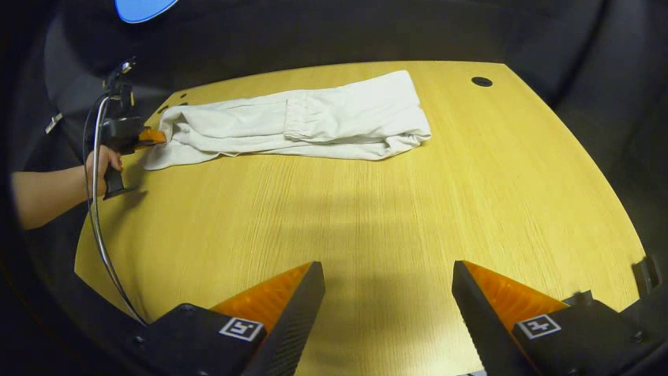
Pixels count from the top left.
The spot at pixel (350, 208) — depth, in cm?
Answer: 35.7 cm
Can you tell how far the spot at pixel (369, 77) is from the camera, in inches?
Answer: 22.6 in
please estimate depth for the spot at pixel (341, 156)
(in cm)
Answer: 42.0 cm
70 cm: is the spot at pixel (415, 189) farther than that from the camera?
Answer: Nope
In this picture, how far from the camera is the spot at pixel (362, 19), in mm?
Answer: 482 mm
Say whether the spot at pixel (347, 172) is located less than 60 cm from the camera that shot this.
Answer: Yep
